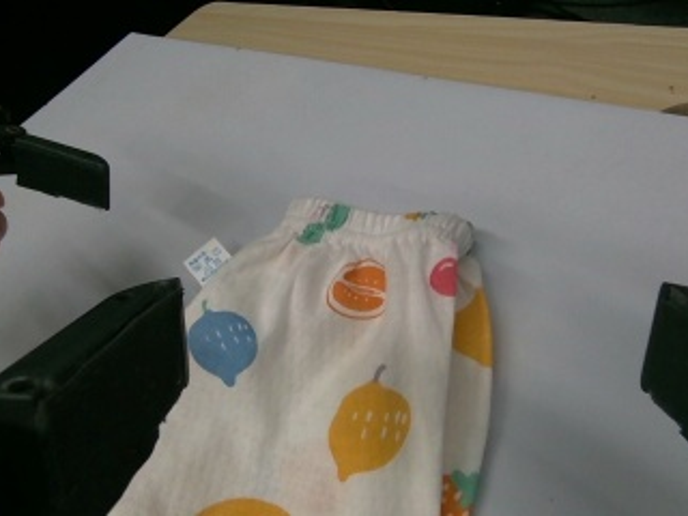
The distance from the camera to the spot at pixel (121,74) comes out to 18.8 inches.
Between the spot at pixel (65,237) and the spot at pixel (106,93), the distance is 7.8 inches.
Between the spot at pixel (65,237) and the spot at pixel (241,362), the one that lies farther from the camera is the spot at pixel (65,237).
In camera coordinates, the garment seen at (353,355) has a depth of 7.0 inches.
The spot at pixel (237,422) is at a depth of 7.5 inches.
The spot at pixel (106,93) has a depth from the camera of 18.2 inches.
